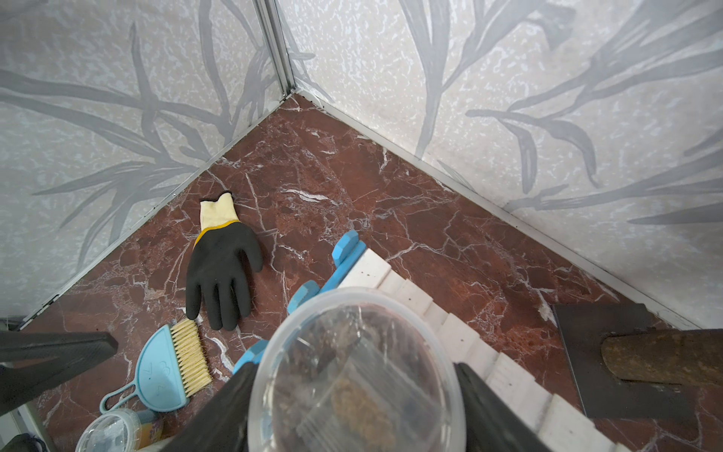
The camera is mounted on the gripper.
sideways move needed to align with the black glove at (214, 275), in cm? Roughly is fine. Looks like 24 cm to the left.
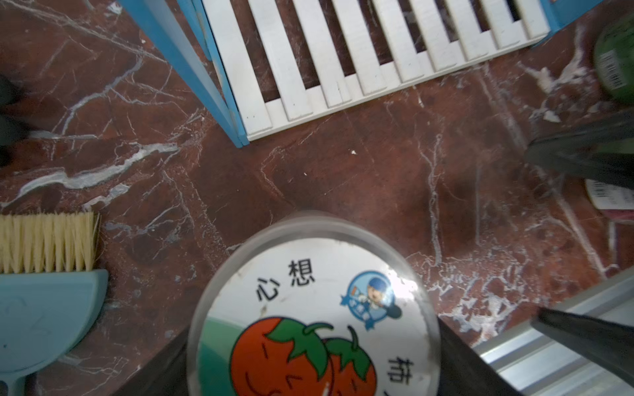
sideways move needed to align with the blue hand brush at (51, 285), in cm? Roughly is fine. Looks like 18 cm to the left.
